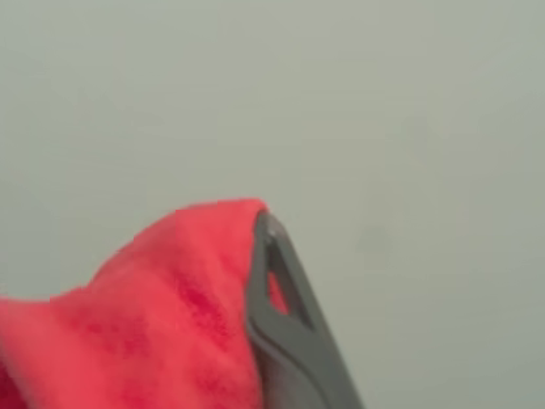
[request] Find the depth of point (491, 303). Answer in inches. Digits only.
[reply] 23.2
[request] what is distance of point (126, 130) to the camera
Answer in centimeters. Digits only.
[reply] 63.2
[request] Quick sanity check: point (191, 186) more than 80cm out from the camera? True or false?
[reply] false
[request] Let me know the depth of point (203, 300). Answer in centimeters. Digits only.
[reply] 9.1
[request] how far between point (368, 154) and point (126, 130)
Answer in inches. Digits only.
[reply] 9.4
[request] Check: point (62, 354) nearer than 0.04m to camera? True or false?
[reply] false
